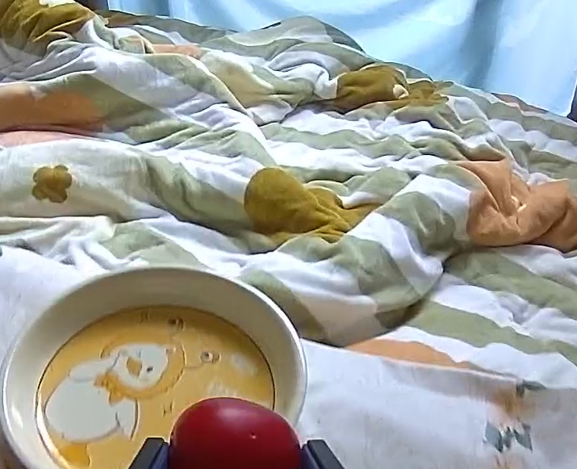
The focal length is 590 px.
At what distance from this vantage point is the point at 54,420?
35.6cm

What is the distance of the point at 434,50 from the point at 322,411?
127.3 cm

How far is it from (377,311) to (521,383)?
28.1 centimetres

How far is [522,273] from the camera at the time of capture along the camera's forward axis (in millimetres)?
800

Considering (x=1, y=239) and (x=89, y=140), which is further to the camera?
(x=89, y=140)

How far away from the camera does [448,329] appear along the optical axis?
0.699 metres

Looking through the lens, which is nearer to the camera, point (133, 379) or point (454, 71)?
point (133, 379)

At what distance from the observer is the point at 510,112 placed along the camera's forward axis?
45.54 inches

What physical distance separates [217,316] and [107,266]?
1.203 ft

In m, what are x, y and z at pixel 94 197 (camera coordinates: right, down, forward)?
(-0.278, -0.058, 0.840)

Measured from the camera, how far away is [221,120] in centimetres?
98.6

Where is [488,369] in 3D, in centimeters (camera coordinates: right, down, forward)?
(21.4, 13.7, 60.3)

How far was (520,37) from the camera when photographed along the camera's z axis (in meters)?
1.367

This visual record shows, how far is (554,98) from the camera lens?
4.662ft

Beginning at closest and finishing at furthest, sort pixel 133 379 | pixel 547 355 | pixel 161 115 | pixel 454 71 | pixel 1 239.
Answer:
pixel 133 379 → pixel 547 355 → pixel 1 239 → pixel 161 115 → pixel 454 71

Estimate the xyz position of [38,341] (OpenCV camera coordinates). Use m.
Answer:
(-0.172, 0.072, 0.385)

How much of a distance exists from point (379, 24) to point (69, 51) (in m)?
0.797

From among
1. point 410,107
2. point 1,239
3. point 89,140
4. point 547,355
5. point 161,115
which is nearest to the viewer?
point 547,355

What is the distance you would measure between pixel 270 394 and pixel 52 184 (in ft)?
1.960

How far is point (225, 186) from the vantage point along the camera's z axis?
2.736ft

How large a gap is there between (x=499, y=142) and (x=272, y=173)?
17.10 inches

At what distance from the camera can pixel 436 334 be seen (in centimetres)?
68.8
